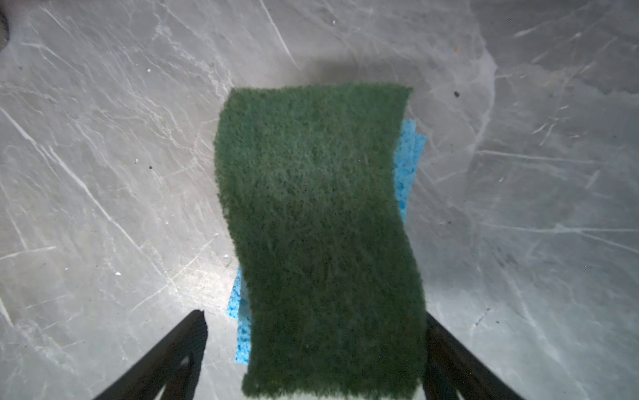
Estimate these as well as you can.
Need to align with the dark-green sponge: what's my horizontal and vertical correction (inches)? Reply in plain English. Shift it 0.0 in left and 2.6 in up.
What is the remaining forward travel for the fingers to reach the dark-green sponge (inches)? Reply in plain English. Roughly 0.6 in ahead of the tips.
